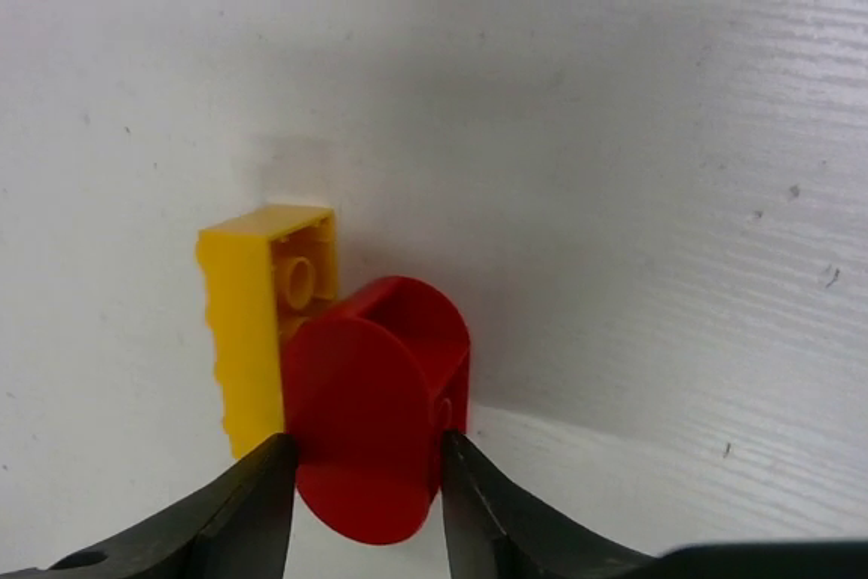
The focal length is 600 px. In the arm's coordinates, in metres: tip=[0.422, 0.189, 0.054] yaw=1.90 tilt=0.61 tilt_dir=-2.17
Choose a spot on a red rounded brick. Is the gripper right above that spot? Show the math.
Red rounded brick: at (371, 415)
Where the gripper would land: (367, 443)
Gap right in the image ~ 0.004 m
Gap up in the image ~ 0.012 m
Image right, in the arm's axes = (cos(yaw), sin(yaw)) = (cos(1.90), sin(1.90)) = (-0.323, 0.946)
Image up, in the arm's axes = (-sin(yaw), cos(yaw)) = (-0.946, -0.323)
Move = gap right * image right + gap up * image up = 0.004 * (-0.323, 0.946) + 0.012 * (-0.946, -0.323) = (-0.013, 0.000) m
New position = tip + move = (0.422, 0.189) + (-0.013, 0.000) = (0.409, 0.189) m
Distance to move = sqrt((-0.013)**2 + 0.000**2) = 0.013 m
Lined up (within 0.02 m)? 0.013 < 0.02, so yes
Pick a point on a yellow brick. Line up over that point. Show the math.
Yellow brick: at (265, 302)
Where the gripper would land: (367, 443)
Gap right in the image ~ -0.020 m
Gap up in the image ~ 0.037 m
Image right, in the arm's axes = (cos(yaw), sin(yaw)) = (cos(1.90), sin(1.90)) = (-0.323, 0.946)
Image up, in the arm's axes = (-sin(yaw), cos(yaw)) = (-0.946, -0.323)
Move = gap right * image right + gap up * image up = -0.020 * (-0.323, 0.946) + 0.037 * (-0.946, -0.323) = (-0.029, -0.031) m
New position = tip + move = (0.422, 0.189) + (-0.029, -0.031) = (0.393, 0.158) m
Distance to move = sqrt((-0.029)**2 + (-0.031)**2) = 0.042 m
Already lined up (within 0.02 m)? 0.042 >= 0.02, so no
